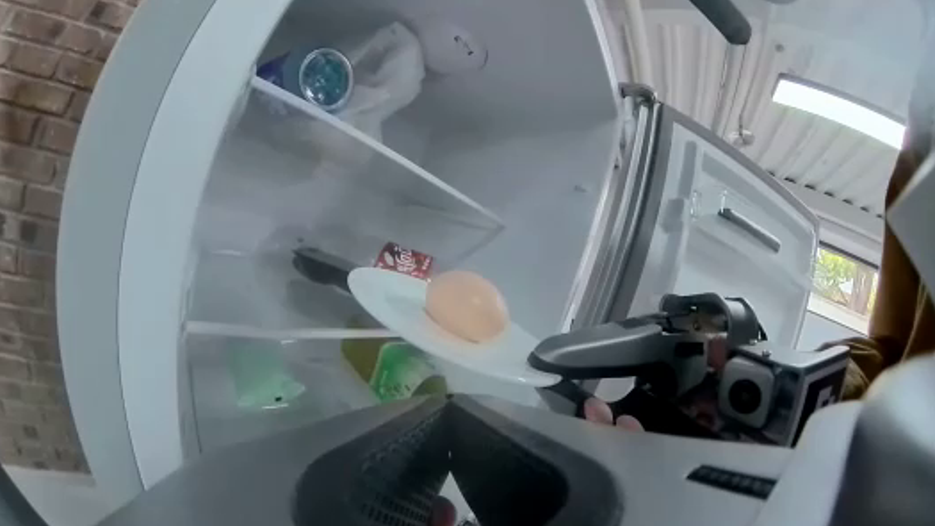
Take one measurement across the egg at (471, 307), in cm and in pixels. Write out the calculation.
Real size ≈ 5.5 cm
Edge pixels: (431, 281), (503, 329)
Size in pixels = √((503 − 431)² + (329 − 281)²) = 87 px
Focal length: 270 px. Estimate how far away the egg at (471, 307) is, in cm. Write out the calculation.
Depth = focal length × real size / size in pixels = 270 × 5.5 / 87 = 17.1 cm
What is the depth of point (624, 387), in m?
0.325
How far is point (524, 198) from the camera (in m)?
0.446
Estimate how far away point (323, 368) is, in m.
0.519
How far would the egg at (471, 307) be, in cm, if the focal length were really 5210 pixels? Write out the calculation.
Depth = focal length × real size / size in pixels = 5210 × 5.5 / 87 = 329.4 cm
